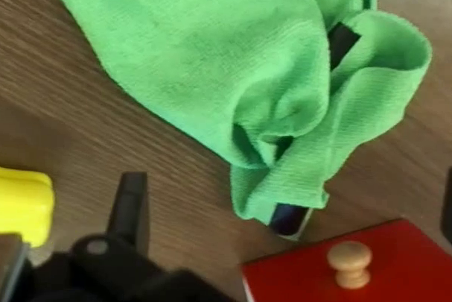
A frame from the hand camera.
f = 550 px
1. Could a parallel gripper set to 4 centimeters close around the round wooden knob at (350,254)?
yes
2. Give the depth of the round wooden knob at (350,254) relative to the camera. Give it in cm. Digits only.
30.8
